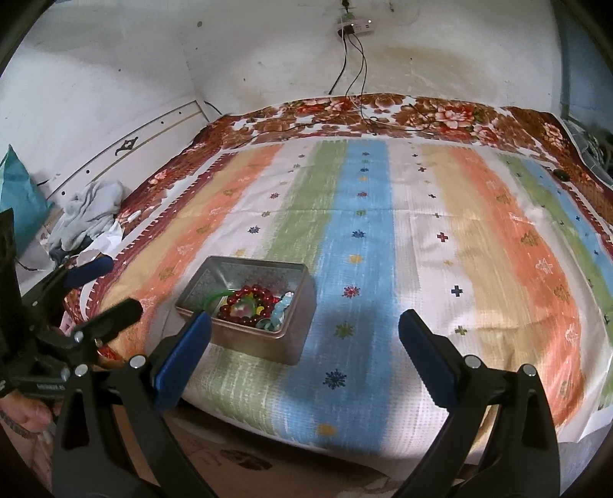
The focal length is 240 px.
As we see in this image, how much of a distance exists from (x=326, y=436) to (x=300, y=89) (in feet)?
4.323

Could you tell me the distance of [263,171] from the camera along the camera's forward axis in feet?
2.067

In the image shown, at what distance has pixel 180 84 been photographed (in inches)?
38.64

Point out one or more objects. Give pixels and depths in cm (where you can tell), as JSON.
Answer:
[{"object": "green bangle", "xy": [212, 298]}, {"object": "striped bedspread", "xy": [422, 230], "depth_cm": 35.7}, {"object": "open metal tin", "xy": [303, 307], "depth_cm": 24.3}, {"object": "teal cushion", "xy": [19, 195]}, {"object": "pale blue bead bracelet", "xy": [282, 308]}, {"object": "floral blanket", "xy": [441, 111], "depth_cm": 73.6}]

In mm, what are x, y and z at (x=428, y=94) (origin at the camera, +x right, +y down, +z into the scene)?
(577, -735, 833)

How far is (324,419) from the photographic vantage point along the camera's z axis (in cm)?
18.9

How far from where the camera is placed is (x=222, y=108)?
1191mm

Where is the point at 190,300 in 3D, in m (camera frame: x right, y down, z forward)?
(-0.146, 0.066, 0.264)

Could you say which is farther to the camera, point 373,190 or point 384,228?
point 373,190

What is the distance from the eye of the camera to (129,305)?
11.2cm

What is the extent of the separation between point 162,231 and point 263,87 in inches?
39.78

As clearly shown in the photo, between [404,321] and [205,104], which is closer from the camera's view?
[404,321]

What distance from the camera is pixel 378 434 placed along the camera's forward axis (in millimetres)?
166

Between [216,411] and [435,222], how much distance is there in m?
0.439

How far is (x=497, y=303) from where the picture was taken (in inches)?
8.85

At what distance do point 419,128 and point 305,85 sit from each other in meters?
0.630

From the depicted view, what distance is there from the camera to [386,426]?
16.8 cm

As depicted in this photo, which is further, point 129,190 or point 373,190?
point 129,190
